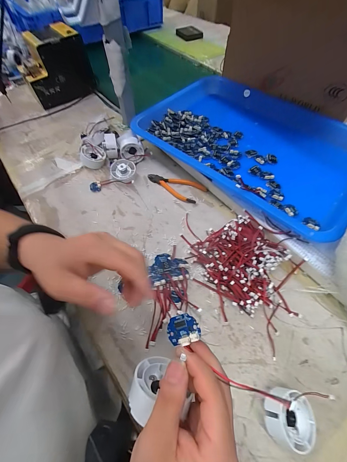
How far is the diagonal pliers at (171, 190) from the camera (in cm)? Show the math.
Edge pixels: (148, 178), (207, 191)
True size across the view ≈ 13.1 cm
Size in pixels = √((207 - 148)² + (191 - 178)²) = 60 px
Focal length ≈ 210 px
Distance = focal length · true size / size in pixels = 210 · 13.1 / 60 = 45.9 cm
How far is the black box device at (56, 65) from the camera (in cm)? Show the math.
Edge pixels: (44, 27), (68, 102)
True size across the view ≈ 24.1 cm
Size in pixels = √((68 - 44)² + (102 - 27)²) = 79 px
Distance = focal length · true size / size in pixels = 210 · 24.1 / 79 = 64.1 cm
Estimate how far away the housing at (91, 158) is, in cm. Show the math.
Edge pixels: (79, 156), (106, 156)
True size across the view ≈ 6.2 cm
Size in pixels = 106 - 79 = 27 px
Distance = focal length · true size / size in pixels = 210 · 6.2 / 27 = 48.2 cm
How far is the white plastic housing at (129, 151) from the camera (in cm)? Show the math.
Edge pixels: (136, 136), (136, 164)
True size across the view ≈ 6.5 cm
Size in pixels = 164 - 136 = 28 px
Distance = focal length · true size / size in pixels = 210 · 6.5 / 28 = 48.8 cm
